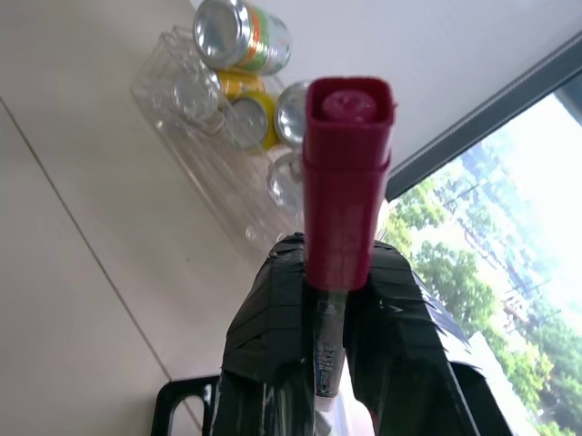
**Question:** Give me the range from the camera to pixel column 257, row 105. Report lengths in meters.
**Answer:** Roughly 0.325 m.

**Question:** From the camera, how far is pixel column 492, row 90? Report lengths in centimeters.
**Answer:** Roughly 60.8 cm.

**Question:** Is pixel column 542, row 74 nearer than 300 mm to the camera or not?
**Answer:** No.

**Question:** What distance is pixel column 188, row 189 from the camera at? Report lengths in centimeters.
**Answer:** Roughly 34.2 cm.

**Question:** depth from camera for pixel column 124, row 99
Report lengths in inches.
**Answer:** Roughly 13.7 in.

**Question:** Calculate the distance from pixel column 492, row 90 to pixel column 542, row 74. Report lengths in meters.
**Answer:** Roughly 0.073 m.

